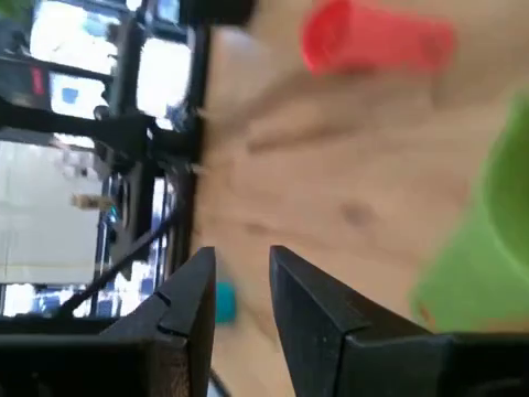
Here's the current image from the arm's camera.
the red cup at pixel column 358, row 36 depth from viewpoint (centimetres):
27
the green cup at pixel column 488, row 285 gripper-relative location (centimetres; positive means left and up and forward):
(-14, -5, 6)
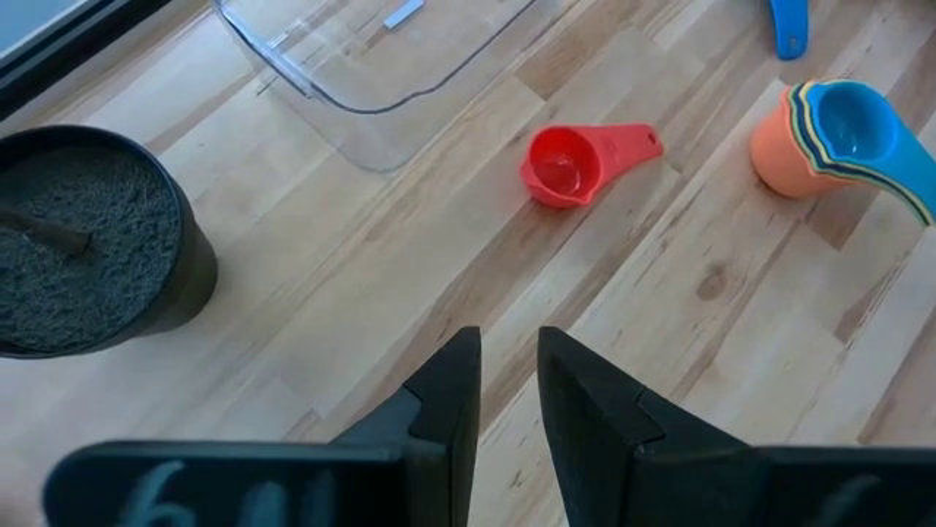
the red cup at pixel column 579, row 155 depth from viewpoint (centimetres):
37
